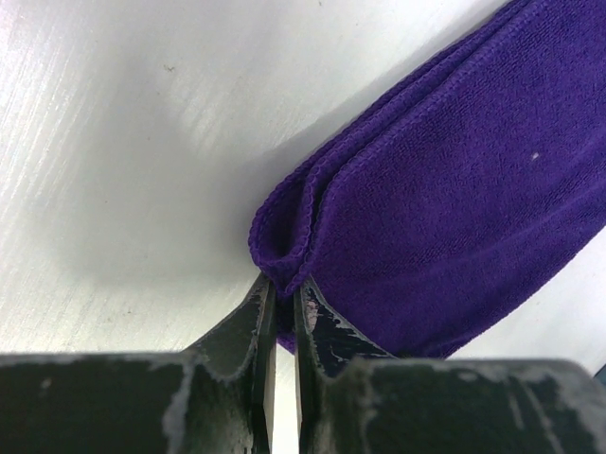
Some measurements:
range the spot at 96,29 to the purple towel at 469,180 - 14.4 centimetres
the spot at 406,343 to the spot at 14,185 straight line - 18.0 centimetres
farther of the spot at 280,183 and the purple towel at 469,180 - The purple towel at 469,180
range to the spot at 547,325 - 30.9 centimetres
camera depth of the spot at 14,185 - 10.2 centimetres
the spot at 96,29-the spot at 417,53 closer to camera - The spot at 96,29
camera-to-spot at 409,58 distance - 14.3 centimetres
